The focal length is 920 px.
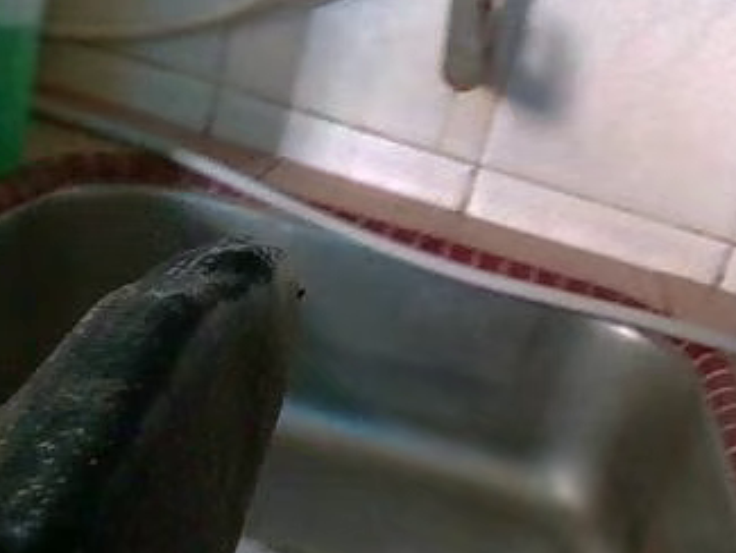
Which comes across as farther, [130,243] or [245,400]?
[130,243]

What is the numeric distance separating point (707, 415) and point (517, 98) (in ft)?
0.838

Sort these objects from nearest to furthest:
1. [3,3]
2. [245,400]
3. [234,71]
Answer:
1. [245,400]
2. [3,3]
3. [234,71]

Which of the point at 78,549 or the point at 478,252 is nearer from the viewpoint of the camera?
the point at 78,549

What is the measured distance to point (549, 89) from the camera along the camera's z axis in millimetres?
605

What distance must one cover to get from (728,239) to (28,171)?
0.451 m

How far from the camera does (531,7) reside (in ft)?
1.929

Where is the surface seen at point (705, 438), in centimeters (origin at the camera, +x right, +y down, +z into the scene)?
(17.7, 8.5, 46.2)

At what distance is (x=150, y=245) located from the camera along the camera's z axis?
23.05 inches

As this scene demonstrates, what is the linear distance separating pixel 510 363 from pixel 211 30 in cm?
30.5

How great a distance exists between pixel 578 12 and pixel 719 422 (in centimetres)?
28.6

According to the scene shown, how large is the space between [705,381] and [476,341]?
0.484 feet

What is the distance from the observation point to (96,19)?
2.122 feet

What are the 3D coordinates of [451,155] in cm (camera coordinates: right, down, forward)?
(5.9, -8.6, 63.4)

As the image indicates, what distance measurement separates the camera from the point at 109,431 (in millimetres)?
66

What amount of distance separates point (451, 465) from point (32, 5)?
36.5 cm

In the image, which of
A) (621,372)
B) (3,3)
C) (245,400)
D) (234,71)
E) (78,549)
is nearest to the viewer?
(78,549)

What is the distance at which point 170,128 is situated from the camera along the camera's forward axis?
65.0 cm

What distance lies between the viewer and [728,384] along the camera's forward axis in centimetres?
49.2

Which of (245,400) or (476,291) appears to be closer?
(245,400)

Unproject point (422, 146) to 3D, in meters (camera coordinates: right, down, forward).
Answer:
(0.038, -0.092, 0.636)

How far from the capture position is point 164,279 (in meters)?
0.084

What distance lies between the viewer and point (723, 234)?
617mm
